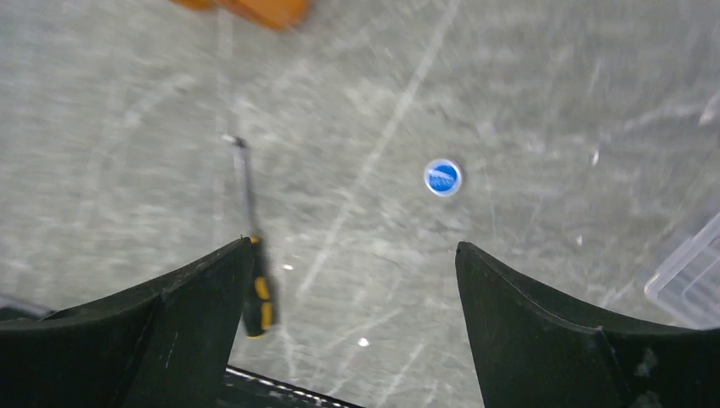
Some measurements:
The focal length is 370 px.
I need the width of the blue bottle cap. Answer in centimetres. 3.0 cm
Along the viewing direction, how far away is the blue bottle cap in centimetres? 30.6 cm
